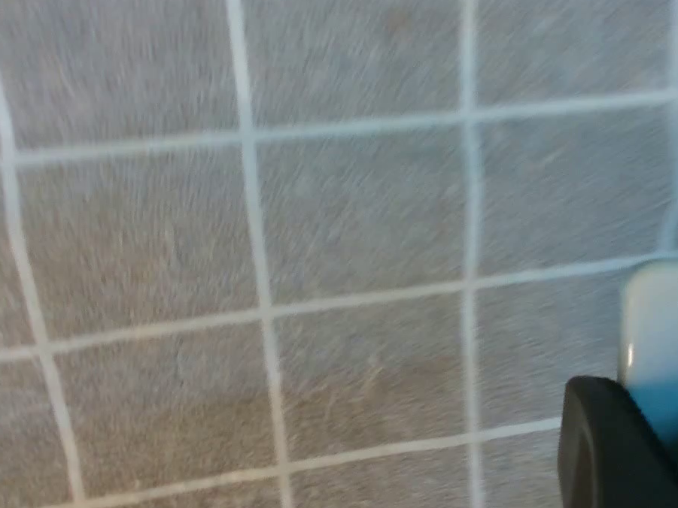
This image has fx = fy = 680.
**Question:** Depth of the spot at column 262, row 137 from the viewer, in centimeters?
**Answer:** approx. 13.9 centimeters

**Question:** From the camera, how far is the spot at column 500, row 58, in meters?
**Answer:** approx. 0.136 meters

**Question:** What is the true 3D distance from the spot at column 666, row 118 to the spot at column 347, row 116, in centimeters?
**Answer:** approx. 6.9 centimeters

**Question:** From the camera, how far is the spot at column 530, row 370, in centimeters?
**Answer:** approx. 16.0 centimeters

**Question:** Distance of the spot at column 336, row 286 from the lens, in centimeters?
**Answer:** approx. 15.0 centimeters

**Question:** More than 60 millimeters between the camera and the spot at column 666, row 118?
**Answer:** yes

